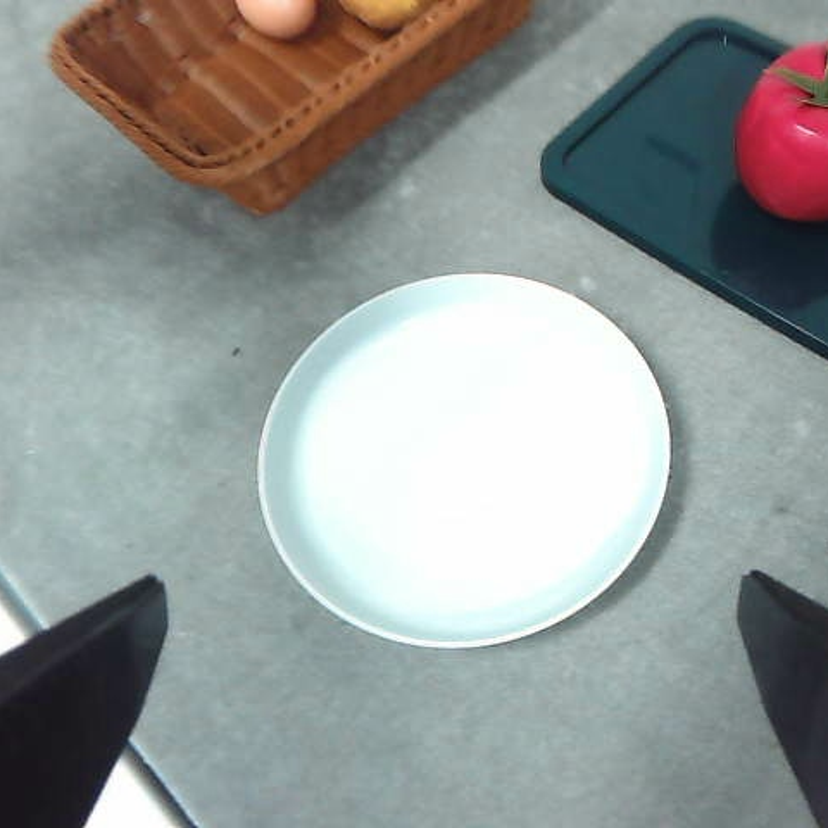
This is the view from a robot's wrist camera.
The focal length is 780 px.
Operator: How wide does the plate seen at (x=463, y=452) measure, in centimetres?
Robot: 18.3 centimetres
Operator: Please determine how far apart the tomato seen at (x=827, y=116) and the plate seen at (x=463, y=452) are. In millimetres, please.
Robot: 220 millimetres
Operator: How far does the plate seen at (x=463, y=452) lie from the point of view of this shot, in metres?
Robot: 0.363 metres
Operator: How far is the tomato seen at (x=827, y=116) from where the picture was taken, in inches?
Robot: 13.6 inches
